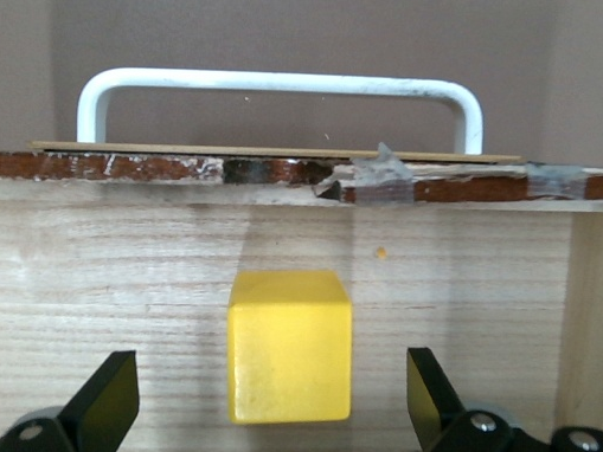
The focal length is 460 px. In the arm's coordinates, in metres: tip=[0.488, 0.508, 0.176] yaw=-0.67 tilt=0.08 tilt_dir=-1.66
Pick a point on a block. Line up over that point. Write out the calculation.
Block: pixel (288, 346)
Going straight down, the gripper lands at: (272, 341)
Offset right in the image ~ 0.006 m
Offset up in the image ~ -0.001 m
Image right, in the arm's axes = (cos(yaw), sin(yaw)) = (cos(-0.67), sin(-0.67)) = (0.784, -0.621)
Image up, in the arm's axes = (-sin(yaw), cos(yaw)) = (0.621, 0.784)
Move = offset right * image right + offset up * image up = 0.006 * (0.784, -0.621) + (-0.001) * (0.621, 0.784) = (0.004, -0.005) m
New position = tip + move = (0.488, 0.508) + (0.004, -0.005) = (0.492, 0.503) m
Distance to move = sqrt(0.004**2 + (-0.005)**2) = 0.006 m
Lined up before moving (within 0.02 m)? 0.006 < 0.02, so yes
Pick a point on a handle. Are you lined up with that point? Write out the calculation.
Handle: pixel (276, 86)
Going straight down, the gripper lands at: (272, 341)
Offset right in the image ~ 0.004 m
Offset up in the image ~ 0.096 m
Image right, in the arm's axes = (cos(yaw), sin(yaw)) = (cos(-0.67), sin(-0.67)) = (0.784, -0.621)
Image up, in the arm's axes = (-sin(yaw), cos(yaw)) = (0.621, 0.784)
Move = offset right * image right + offset up * image up = 0.004 * (0.784, -0.621) + 0.096 * (0.621, 0.784) = (0.063, 0.073) m
New position = tip + move = (0.488, 0.508) + (0.063, 0.073) = (0.551, 0.581) m
Distance to move = sqrt(0.063**2 + 0.073**2) = 0.096 m
Lined up (within 0.02 m)? 0.096 >= 0.02, so no
